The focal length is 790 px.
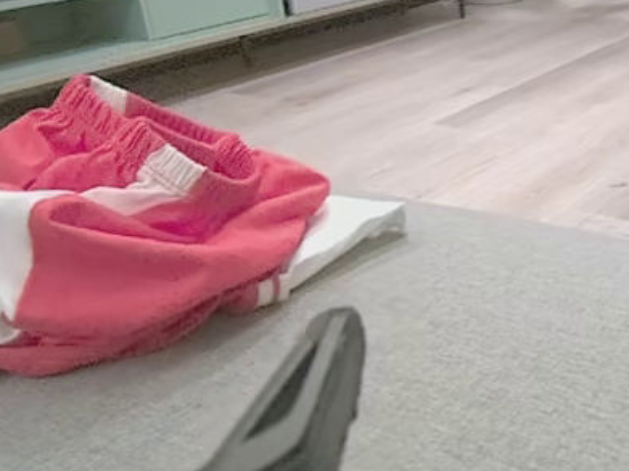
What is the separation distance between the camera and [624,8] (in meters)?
3.028

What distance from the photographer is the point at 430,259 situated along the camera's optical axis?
0.422m

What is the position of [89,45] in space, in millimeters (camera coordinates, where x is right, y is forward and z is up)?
(-559, 2251, 487)

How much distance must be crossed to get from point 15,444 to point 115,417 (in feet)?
0.122

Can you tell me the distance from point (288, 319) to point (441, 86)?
6.392 ft

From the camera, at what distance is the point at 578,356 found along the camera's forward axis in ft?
1.025

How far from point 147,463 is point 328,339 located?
0.224 m

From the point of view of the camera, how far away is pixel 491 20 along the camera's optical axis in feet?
9.909

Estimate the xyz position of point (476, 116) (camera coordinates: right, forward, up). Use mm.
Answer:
(397, 1945, 298)

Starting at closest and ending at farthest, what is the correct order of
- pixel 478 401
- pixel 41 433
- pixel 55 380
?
pixel 478 401 → pixel 41 433 → pixel 55 380

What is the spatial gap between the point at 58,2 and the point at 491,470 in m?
2.258

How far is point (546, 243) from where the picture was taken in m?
0.433

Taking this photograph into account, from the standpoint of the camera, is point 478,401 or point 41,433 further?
point 41,433

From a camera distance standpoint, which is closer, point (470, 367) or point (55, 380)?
point (470, 367)

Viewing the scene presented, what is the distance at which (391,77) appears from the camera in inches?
93.25

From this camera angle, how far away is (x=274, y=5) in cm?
248.8

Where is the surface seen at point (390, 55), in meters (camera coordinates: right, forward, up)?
(0.250, 2.654, 0.595)

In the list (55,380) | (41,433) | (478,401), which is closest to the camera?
(478,401)

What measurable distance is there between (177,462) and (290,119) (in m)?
1.831

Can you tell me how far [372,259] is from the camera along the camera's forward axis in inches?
16.96

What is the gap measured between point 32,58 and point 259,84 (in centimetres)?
58.3

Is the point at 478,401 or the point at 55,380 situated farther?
the point at 55,380

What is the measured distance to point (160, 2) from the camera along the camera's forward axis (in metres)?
2.245
